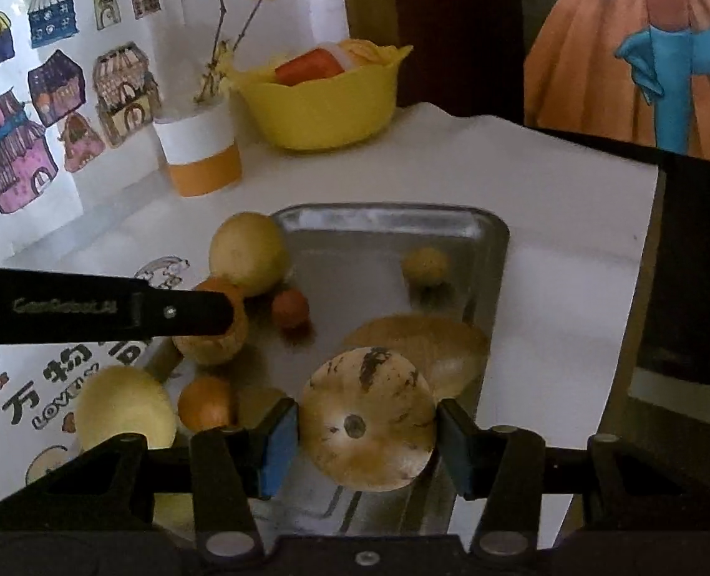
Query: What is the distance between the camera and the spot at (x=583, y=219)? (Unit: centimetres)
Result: Close to 35.2 cm.
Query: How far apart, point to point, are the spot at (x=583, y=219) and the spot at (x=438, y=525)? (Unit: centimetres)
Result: Approximately 28.9 cm.
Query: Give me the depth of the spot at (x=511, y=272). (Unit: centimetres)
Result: Maybe 30.2 cm.
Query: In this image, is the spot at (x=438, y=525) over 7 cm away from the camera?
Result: yep
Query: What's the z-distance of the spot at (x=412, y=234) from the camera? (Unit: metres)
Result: Estimated at 0.357 m.
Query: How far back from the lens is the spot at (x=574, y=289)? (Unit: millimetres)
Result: The spot at (x=574, y=289) sits about 280 mm away.
